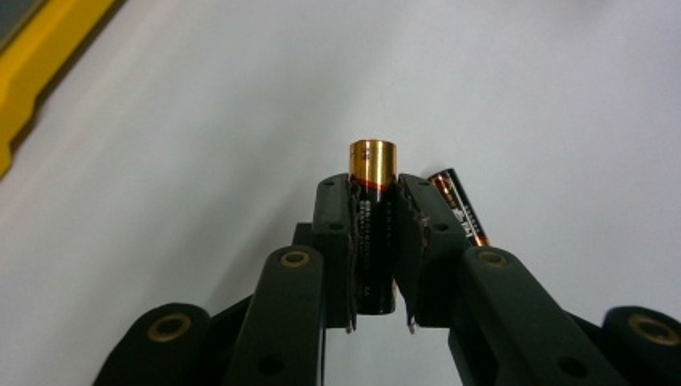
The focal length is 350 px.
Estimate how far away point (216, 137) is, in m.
0.17
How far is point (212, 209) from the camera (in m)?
0.17
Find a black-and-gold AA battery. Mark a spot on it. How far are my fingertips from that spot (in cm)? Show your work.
Where the fingertips would meet: pixel (370, 216), depth ≈ 11.4 cm
Black-and-gold AA battery: pixel (371, 151), depth ≈ 8.7 cm
Ahead = object depth - fingertip depth = 8.7 - 11.4 = -2.7 cm
Right of the fingertips ≈ -0.2 cm
Down from the fingertips ≈ -1.8 cm
Distance = √(ahead² + right² + down²) = √((-2.7)² + (-0.2)² + (-1.8)²) = 3.3 cm
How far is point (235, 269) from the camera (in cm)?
16.0
